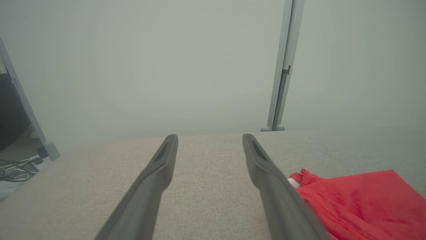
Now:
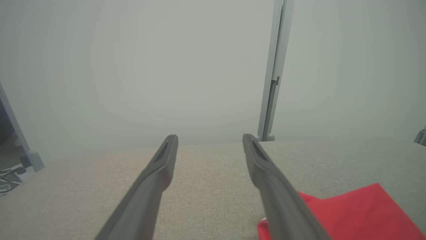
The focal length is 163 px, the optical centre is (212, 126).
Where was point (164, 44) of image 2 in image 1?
[173, 33]
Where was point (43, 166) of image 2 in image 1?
[59, 155]
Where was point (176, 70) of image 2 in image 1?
[186, 60]
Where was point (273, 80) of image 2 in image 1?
[283, 70]
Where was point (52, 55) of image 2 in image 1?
[64, 47]
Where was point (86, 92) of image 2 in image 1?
[98, 83]
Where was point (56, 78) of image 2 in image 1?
[69, 70]
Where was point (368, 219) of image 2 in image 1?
[383, 203]
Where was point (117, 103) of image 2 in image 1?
[128, 94]
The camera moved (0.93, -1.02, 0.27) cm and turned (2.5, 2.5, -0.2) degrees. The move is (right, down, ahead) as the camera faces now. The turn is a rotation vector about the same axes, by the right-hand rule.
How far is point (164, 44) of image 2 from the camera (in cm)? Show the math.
Match in image 1: (173, 33)
Lens distortion: small
Without the rotation = (173, 33) rotated by (-2.5, -2.5, 0.2) degrees = (167, 41)
Shift in x = 167 - 164 = 3 px, too small to triangulate
Depth ≈ 56.7 cm
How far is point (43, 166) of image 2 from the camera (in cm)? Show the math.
Match in image 1: (59, 155)
Lens distortion: too large to triangulate
Depth ≈ 67.3 cm
